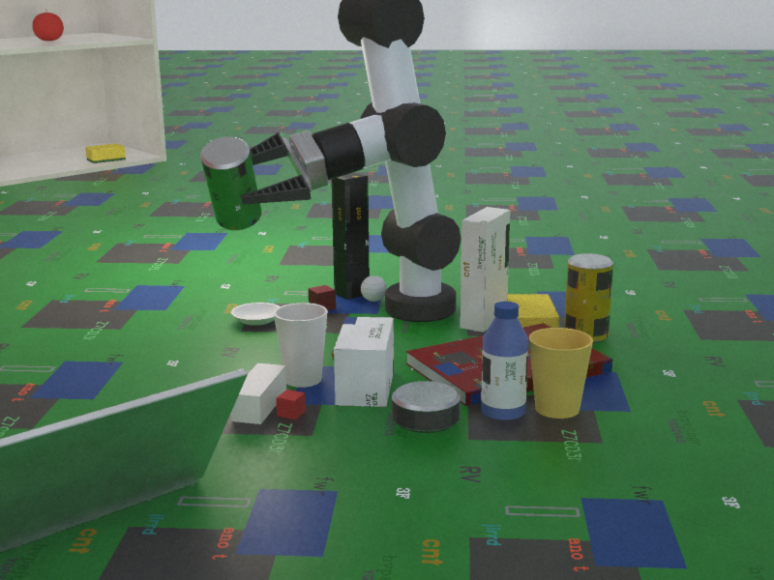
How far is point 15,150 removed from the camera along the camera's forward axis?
2.89 metres

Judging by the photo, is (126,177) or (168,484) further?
(126,177)

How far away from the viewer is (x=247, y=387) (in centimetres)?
129.8

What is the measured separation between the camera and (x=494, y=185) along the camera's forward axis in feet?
8.34

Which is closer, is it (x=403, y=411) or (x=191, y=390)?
(x=191, y=390)

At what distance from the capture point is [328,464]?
3.882ft

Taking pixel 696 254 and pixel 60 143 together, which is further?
pixel 60 143

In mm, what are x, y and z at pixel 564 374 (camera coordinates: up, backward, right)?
(-104, -1266, 217)

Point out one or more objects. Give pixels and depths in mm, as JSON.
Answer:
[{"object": "can", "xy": [589, 295], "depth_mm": 1505}, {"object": "cup", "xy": [301, 341], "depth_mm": 1361}]

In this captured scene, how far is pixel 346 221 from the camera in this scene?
168.7 cm

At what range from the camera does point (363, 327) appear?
1380 mm

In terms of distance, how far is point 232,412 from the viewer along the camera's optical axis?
1.29m

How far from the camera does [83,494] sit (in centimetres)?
101.9

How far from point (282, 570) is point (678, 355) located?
29.30 inches

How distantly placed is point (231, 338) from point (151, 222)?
2.439 feet

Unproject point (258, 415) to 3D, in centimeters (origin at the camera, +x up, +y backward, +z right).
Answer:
(-15.5, -128.0, -15.9)

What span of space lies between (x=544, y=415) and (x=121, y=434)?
557 millimetres

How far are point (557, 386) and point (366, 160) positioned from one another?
0.42 m
